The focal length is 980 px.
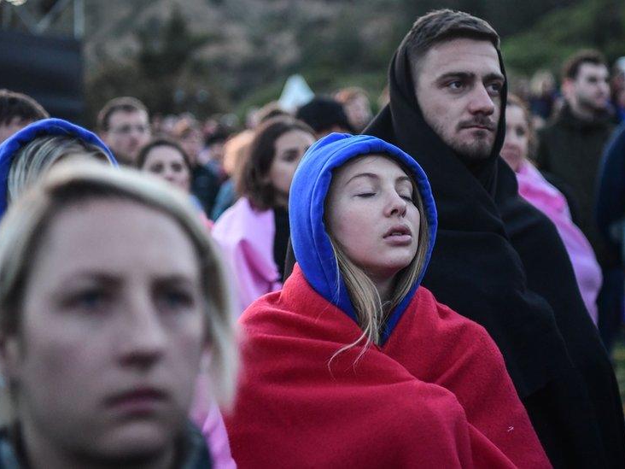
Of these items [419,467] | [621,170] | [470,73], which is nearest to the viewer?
[419,467]

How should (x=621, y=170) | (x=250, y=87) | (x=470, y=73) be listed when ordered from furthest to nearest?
1. (x=250, y=87)
2. (x=621, y=170)
3. (x=470, y=73)

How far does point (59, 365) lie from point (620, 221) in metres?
5.67

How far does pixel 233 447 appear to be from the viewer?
2.80 metres

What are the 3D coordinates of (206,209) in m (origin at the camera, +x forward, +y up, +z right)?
(10.16, 0.26, -1.10)

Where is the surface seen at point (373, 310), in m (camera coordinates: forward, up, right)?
(2.91, -0.23, 0.18)

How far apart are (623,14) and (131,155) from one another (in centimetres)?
3164

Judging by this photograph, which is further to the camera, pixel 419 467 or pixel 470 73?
pixel 470 73

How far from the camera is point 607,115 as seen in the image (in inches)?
309

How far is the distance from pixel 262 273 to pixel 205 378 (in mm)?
3437

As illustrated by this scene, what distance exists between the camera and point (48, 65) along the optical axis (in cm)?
1127

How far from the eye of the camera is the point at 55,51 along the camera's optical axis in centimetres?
1141

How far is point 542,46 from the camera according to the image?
126ft

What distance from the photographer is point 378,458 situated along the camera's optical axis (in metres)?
2.63

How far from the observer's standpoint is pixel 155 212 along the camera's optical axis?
5.21 ft

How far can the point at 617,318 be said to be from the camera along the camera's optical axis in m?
7.40

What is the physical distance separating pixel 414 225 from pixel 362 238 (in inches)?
7.0

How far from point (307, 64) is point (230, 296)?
58.6m

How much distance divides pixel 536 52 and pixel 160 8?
1941 inches

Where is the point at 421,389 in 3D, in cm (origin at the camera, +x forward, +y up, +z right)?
(268, -42, 30)

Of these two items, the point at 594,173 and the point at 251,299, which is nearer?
the point at 251,299

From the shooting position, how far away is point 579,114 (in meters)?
7.65

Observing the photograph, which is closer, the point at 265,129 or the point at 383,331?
the point at 383,331
